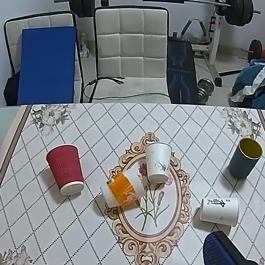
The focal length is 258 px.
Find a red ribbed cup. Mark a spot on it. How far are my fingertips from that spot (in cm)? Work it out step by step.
Where the fingertips would meet: pixel (96, 224), depth ~ 13.1 cm
Red ribbed cup: pixel (65, 169), depth ~ 62.0 cm
Ahead = object depth - fingertip depth = 62.0 - 13.1 = 48.9 cm
Right of the fingertips ~ -7.5 cm
Down from the fingertips ~ -0.5 cm
Straight-line distance = sqrt(ahead**2 + right**2 + down**2) = sqrt(48.9**2 + (-7.5)**2 + (-0.5)**2) = 49.5 cm
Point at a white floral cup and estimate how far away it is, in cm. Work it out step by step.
Position in the image: (158, 161)
Opposite edges: (158, 143), (158, 183)
Apparent span = 183 - 143 = 40 px
Real span ~ 10.3 cm
Depth = focal length * real span / apparent span = 258 * 10.3 / 40 = 66.4 cm
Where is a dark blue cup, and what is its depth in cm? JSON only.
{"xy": [245, 159], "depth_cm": 56.3}
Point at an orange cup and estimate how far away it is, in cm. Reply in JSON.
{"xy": [120, 191], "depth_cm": 57.4}
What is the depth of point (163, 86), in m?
1.366
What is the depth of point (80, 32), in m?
2.075
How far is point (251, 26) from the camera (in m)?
2.005
